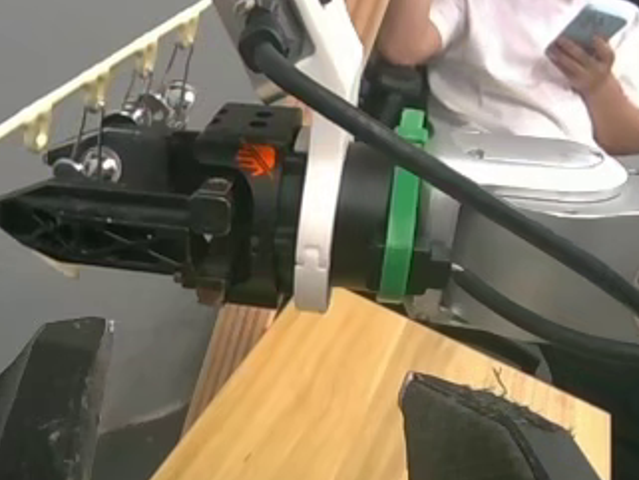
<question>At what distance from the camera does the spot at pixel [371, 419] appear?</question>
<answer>About 0.536m.</answer>
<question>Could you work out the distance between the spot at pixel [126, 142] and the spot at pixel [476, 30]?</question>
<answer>About 0.972m.</answer>
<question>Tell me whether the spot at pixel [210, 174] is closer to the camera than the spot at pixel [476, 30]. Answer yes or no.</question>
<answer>Yes.</answer>
